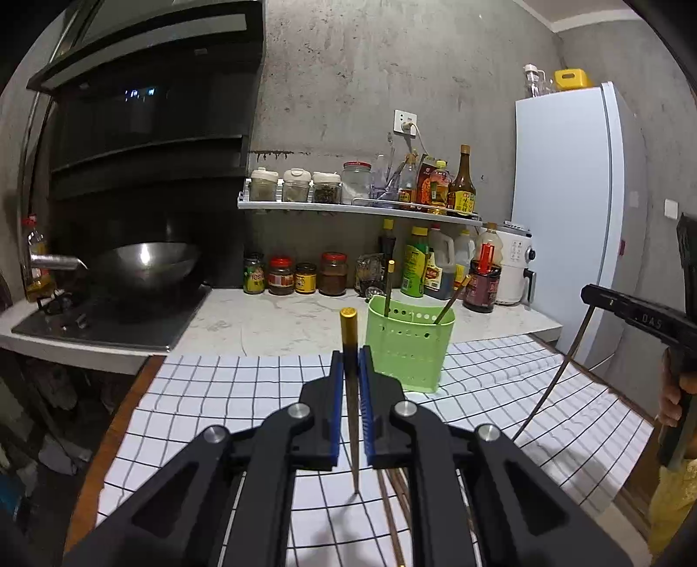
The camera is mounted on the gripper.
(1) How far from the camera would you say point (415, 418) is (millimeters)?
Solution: 72
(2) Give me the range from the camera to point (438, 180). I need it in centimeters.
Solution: 79.9
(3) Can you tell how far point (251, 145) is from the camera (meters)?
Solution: 0.720
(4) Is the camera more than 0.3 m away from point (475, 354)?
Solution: yes
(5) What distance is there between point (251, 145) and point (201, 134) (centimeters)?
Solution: 17.0
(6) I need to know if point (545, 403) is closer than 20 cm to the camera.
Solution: no
